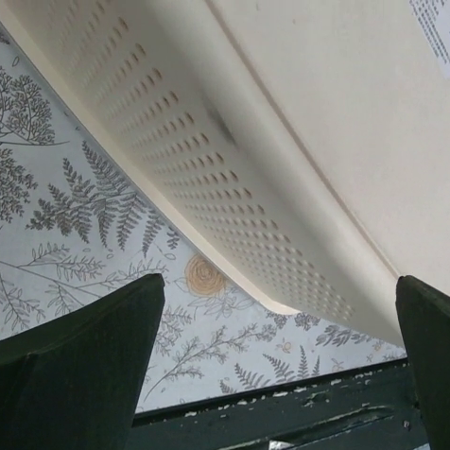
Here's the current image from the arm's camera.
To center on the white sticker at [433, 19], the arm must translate right.
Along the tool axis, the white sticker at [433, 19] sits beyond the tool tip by 121 millimeters.
